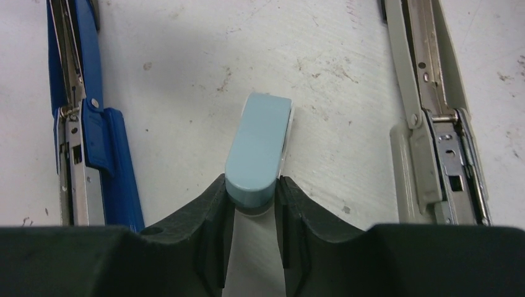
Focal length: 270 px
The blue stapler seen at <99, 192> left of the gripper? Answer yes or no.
yes
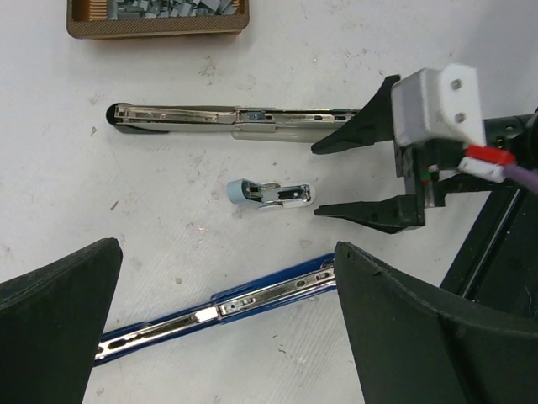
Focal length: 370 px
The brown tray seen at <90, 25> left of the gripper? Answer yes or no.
yes
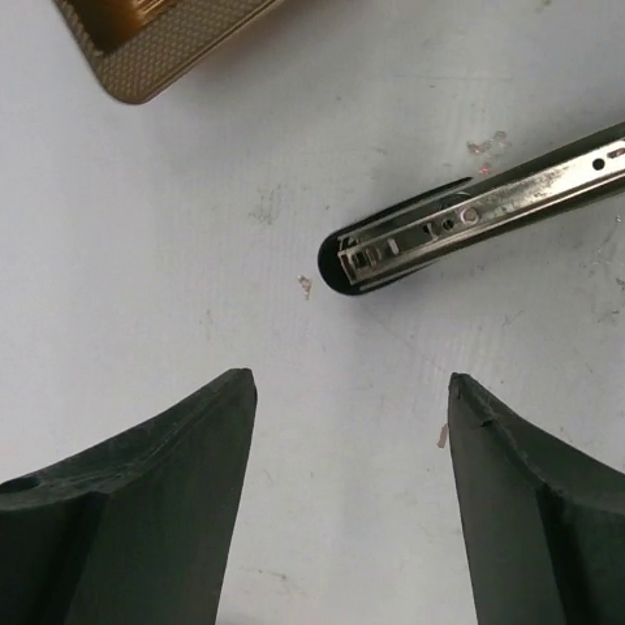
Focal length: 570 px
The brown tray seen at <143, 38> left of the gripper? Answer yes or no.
yes
